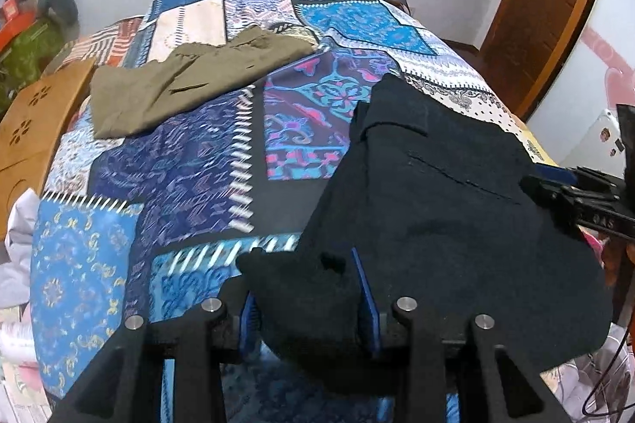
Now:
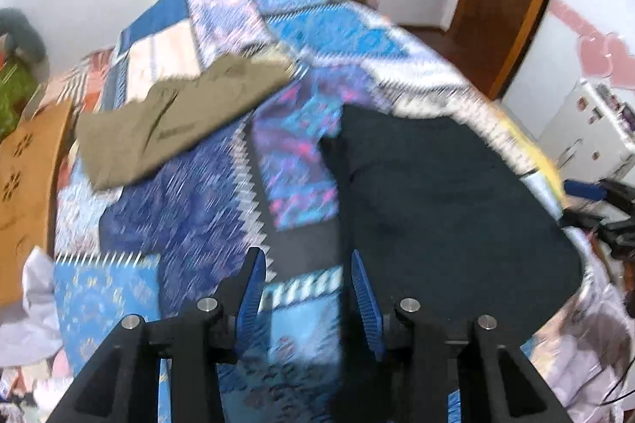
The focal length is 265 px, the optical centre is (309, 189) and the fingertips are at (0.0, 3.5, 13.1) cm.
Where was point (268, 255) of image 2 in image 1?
[249, 207]
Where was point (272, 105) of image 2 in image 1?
[288, 71]
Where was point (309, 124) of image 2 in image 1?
[323, 96]
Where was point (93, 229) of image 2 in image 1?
[85, 171]
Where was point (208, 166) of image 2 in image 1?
[209, 120]
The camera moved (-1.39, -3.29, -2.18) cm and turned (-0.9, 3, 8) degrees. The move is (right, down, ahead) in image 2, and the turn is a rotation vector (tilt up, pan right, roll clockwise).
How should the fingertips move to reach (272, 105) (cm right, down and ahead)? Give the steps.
Match in image 1: (288, 71)
Lens distortion: too large to triangulate
Estimated depth ≈ 29.1 cm
Right of the camera ≈ -4.2 cm
Down from the camera ≈ -9.5 cm
From the fingertips = (right, down, depth) − fingertips = (-4.2, -9.5, 29.1) − (0.0, 3.5, 13.1) = (-4.2, -13.0, 16.0) cm
Between the fingers? no
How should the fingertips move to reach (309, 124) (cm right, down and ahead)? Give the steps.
Match in image 1: (323, 96)
Lens distortion: too large to triangulate
Estimated depth ≈ 29.9 cm
Right of the camera = (x − centre x) × depth / focal length = (309 − 309) × 29.9 / 265 = 0.0 cm
Down from the camera = (y − centre y) × depth / focal length = (124 − 189) × 29.9 / 265 = -7.3 cm
From the fingertips = (right, down, depth) − fingertips = (0.0, -7.3, 29.9) − (0.0, 3.5, 13.1) = (0.0, -10.8, 16.8) cm
Between the fingers? no
